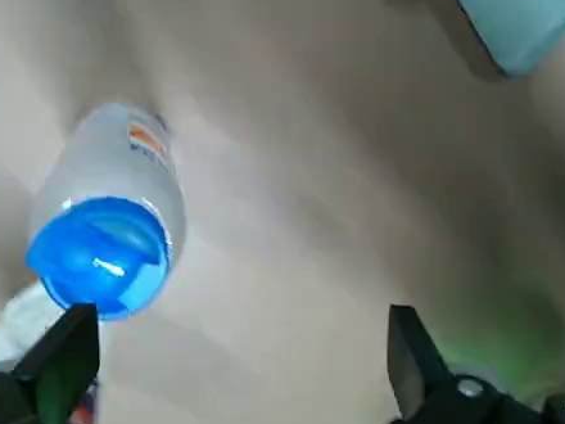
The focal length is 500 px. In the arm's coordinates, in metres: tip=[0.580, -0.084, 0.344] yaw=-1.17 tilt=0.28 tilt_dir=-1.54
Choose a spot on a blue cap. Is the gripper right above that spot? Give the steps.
Blue cap: at (111, 208)
Going straight down, the gripper lands at: (178, 126)
Gap right in the picture ~ -0.047 m
Gap up in the picture ~ 0.004 m
Picture right, in the arm's axes = (cos(yaw), sin(yaw)) = (cos(-1.17), sin(-1.17)) = (0.390, -0.921)
Picture up, in the arm's axes = (-sin(yaw), cos(yaw)) = (0.921, 0.390)
Move = gap right * picture right + gap up * picture up = -0.047 * (0.390, -0.921) + 0.004 * (0.921, 0.390) = (-0.015, 0.045) m
Goal = tip + move = (0.580, -0.084) + (-0.015, 0.045) = (0.565, -0.039) m
Distance to move = sqrt((-0.015)**2 + 0.045**2) = 0.047 m
Lined up (within 0.02 m)? 0.047 >= 0.02, so no
